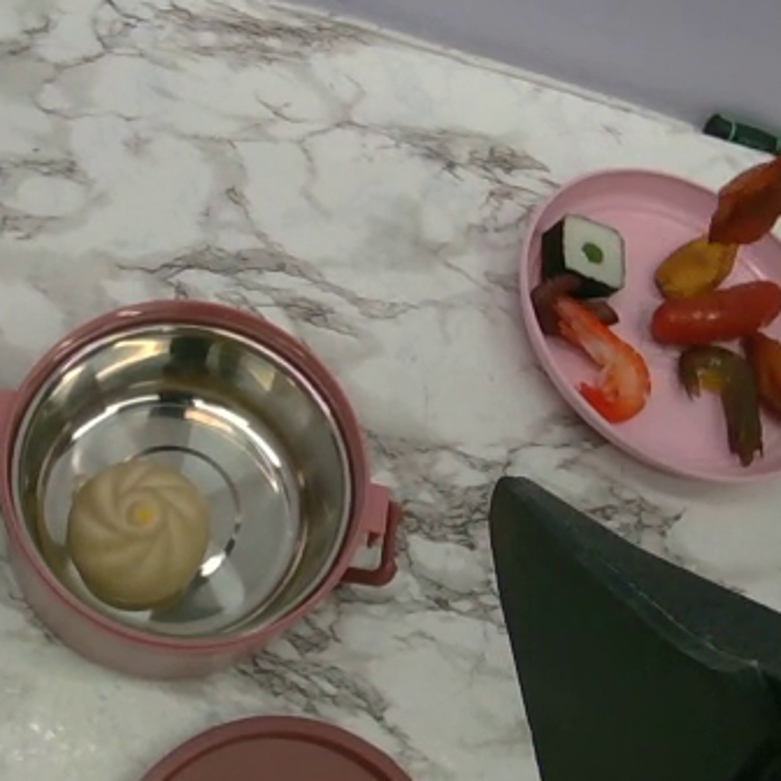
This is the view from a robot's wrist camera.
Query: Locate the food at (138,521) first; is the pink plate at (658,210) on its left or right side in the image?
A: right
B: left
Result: A
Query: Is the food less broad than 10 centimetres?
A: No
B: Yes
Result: B
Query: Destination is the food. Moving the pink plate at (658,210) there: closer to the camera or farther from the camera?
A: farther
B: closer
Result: B
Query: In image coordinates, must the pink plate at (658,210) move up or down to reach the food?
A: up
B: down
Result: B
